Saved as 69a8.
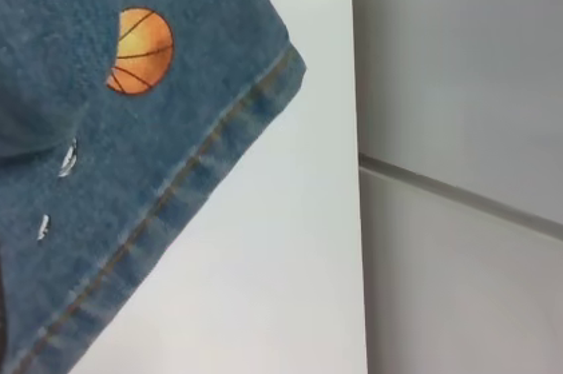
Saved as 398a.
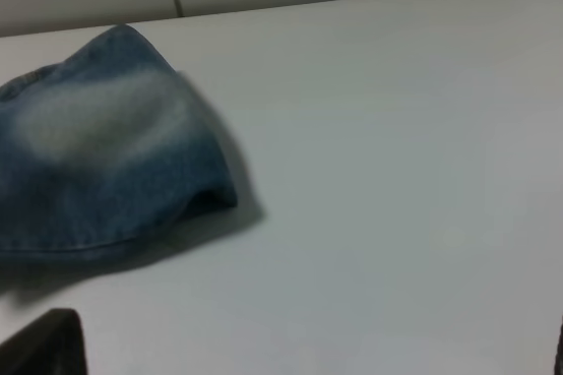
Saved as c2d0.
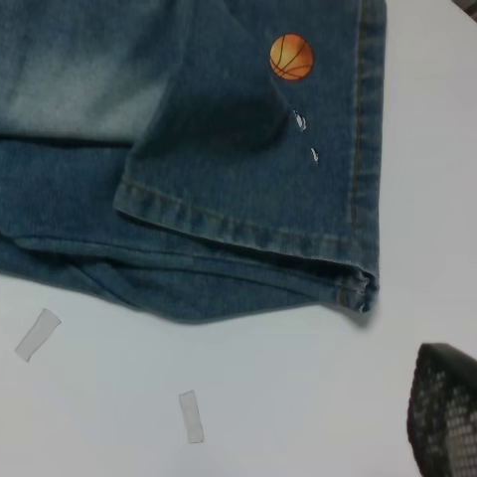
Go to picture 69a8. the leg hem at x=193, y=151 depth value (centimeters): 25
